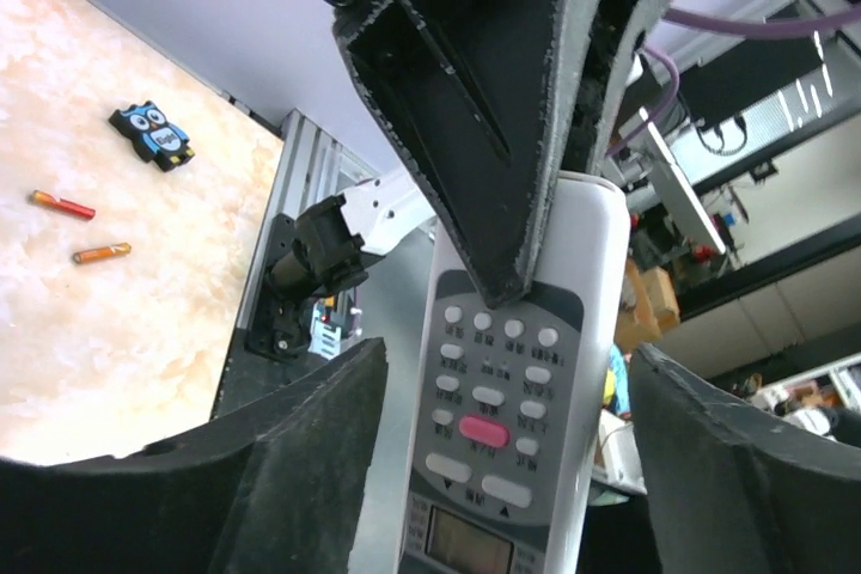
Prompt: Where is the white remote control at pixel [513, 359] left-right relative to the gripper fingers, and how far?
Response: right 0.003 m

